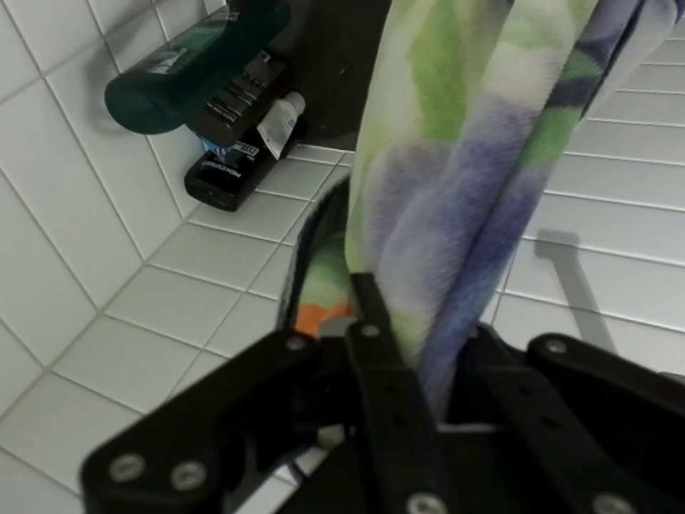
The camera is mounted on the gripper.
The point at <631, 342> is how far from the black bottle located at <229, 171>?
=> 40.8 cm.
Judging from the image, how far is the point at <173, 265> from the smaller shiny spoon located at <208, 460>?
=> I don't see a smaller shiny spoon.
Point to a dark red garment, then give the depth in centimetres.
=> I can't answer that: there isn't a dark red garment in the photo.
